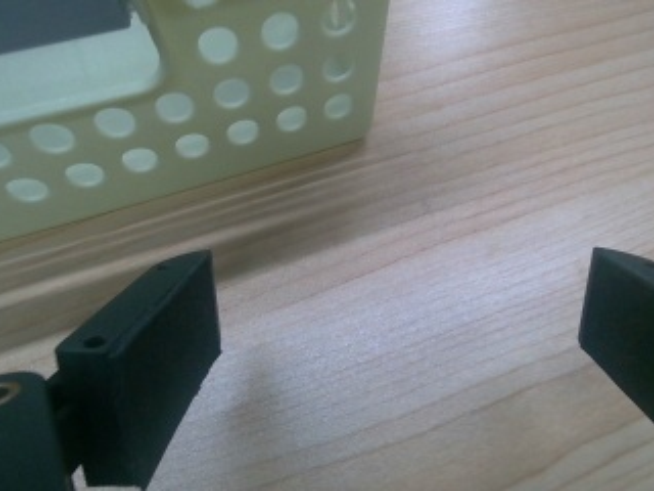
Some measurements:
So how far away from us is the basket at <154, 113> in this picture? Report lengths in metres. 0.116
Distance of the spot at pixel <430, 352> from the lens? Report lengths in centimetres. 12.6
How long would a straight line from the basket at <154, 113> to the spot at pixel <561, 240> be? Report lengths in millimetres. 128
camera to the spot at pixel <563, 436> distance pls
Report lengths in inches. 4.5
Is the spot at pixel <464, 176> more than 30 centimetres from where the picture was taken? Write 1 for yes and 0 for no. 0
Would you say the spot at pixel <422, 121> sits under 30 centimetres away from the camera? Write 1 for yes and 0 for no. 1
